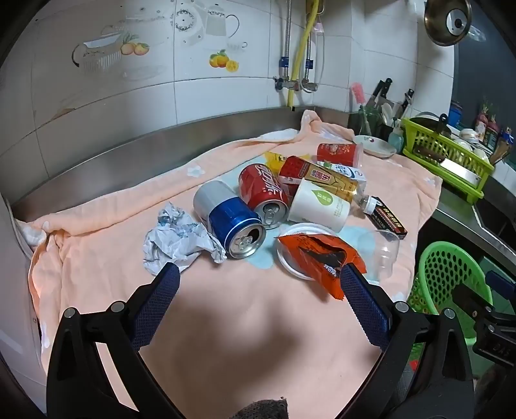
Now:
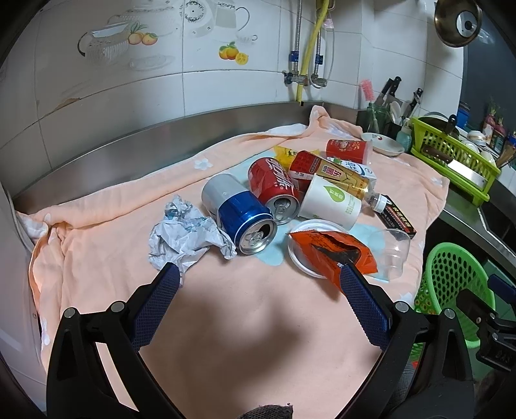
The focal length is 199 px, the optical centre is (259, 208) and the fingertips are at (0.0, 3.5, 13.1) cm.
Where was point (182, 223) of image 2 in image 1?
[174, 229]
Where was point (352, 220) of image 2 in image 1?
[341, 222]
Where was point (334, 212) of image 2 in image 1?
[323, 215]
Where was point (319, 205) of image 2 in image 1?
[307, 209]
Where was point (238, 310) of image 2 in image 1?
[232, 313]
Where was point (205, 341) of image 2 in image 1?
[201, 343]
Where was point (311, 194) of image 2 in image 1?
[299, 199]
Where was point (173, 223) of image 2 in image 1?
[165, 229]
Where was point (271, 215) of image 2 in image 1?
[259, 220]
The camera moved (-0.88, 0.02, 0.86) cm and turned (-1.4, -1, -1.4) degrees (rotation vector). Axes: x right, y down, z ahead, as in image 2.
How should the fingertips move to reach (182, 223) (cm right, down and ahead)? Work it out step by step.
Same point in image 1: (174, 229)
Lens distortion: small
Corrected for the turn = (174, 229) rotated by (1.4, 1, 1.4) degrees = (178, 222)
Parallax in x = 178 - 182 = -4 px, too small to triangulate
Estimated depth ~ 22.6 cm
Right of the camera ~ -9.3 cm
Down from the camera ~ 1.7 cm
Offset = (right, down, depth) - fingertips = (-9.3, 1.7, 22.6) - (0.0, 3.5, 13.1) = (-9.3, -1.8, 9.5) cm
Would the fingertips close on that exact spot? no
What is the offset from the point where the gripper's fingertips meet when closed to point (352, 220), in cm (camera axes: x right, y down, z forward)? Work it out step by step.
Same point in image 1: (341, 222)
Lens distortion: small
Corrected for the turn = (341, 222) rotated by (1.4, 1, 1.4) degrees = (345, 219)
Parallax in x = 345 - 352 = -7 px, too small to triangulate
Estimated depth ~ 26.1 cm
Right of the camera ~ 13.2 cm
Down from the camera ~ 1.7 cm
Offset = (right, down, depth) - fingertips = (13.2, 1.7, 26.1) - (0.0, 3.5, 13.1) = (13.2, -1.8, 13.0) cm
Would the fingertips close on that exact spot? no
